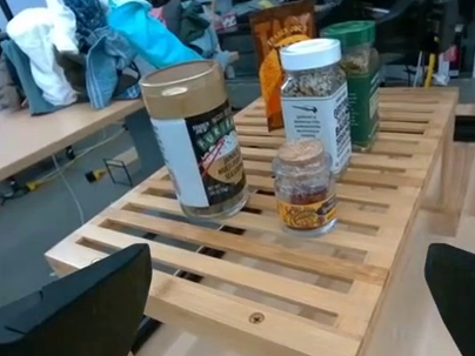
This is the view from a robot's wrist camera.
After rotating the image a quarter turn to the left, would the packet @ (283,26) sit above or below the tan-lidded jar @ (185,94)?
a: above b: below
a: above
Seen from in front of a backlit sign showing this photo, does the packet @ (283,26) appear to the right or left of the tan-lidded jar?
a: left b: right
b: right
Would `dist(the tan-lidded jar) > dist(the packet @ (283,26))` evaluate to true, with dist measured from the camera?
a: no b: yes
a: no
